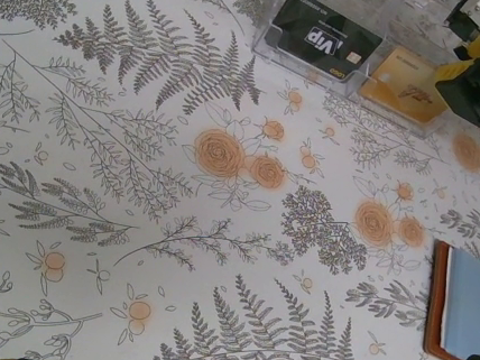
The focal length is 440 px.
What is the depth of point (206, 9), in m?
0.37
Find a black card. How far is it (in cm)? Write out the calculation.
Pixel: (319, 35)
Edges: (308, 62), (338, 13)
Apparent size = √((338 - 308)² + (62 - 13)²) = 57 px
True size ≈ 4.7 cm
Depth = focal length · true size / apparent size = 440 · 4.7 / 57 = 36.3 cm
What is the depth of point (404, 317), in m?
0.35
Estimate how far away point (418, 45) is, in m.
0.49
